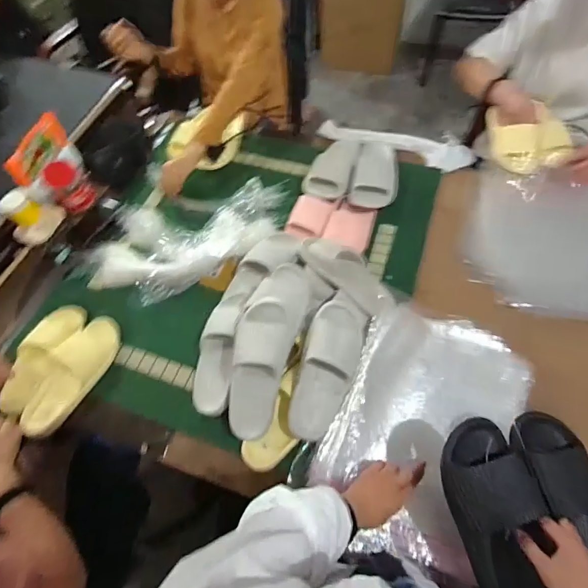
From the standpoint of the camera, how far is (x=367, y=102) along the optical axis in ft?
6.937

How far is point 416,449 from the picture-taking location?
708 millimetres

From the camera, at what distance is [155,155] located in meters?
1.157

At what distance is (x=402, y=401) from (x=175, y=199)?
78.4cm

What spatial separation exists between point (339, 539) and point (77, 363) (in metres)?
0.633

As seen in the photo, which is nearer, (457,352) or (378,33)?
(457,352)

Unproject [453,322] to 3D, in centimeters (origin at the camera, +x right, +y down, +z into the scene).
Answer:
(34.2, 6.0, 84.1)

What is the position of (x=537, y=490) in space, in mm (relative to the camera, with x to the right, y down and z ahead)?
(339, 272, 554)

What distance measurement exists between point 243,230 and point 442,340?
514 mm

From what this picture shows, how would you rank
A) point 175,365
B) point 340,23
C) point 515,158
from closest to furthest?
point 175,365
point 515,158
point 340,23

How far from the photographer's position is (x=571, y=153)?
0.918m

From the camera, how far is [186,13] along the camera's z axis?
1.137 metres

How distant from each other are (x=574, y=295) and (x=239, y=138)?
2.955 ft

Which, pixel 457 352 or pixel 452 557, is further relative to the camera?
pixel 457 352

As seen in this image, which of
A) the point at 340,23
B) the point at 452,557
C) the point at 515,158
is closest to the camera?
the point at 452,557

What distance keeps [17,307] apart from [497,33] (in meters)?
1.414

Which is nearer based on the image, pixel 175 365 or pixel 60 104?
pixel 175 365

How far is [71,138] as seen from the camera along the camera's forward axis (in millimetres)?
1104

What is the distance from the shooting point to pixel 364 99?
2.104 meters

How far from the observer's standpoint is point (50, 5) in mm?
1979

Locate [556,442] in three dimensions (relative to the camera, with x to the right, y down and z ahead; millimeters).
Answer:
(382, 216, 578)

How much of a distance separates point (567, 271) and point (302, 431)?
61.9 cm

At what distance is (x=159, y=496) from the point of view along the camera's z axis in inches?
41.99
